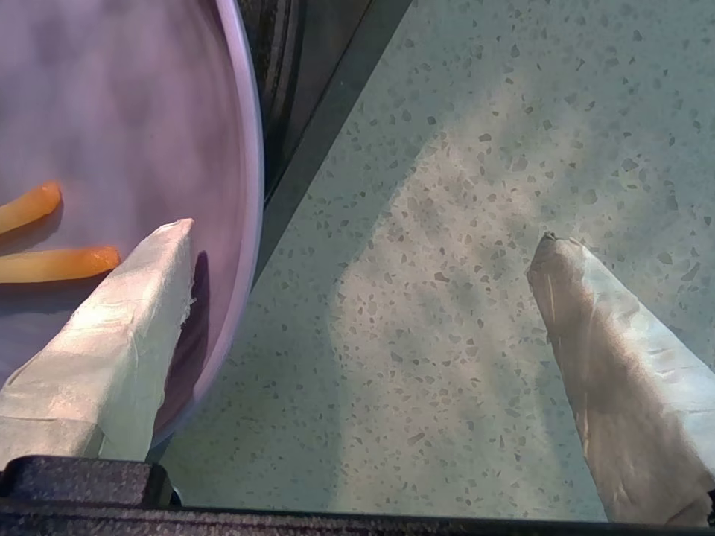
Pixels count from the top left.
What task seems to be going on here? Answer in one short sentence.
The gripper seems to be moving fries or similar food pieces to or from a plate.
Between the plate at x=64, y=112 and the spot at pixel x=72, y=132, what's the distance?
0.6 cm.
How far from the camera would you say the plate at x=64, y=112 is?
13.0 cm.
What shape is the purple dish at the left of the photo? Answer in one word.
Round
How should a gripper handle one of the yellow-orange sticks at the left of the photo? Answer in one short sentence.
Grip it gently across its narrow sides so that it isn't squashed.
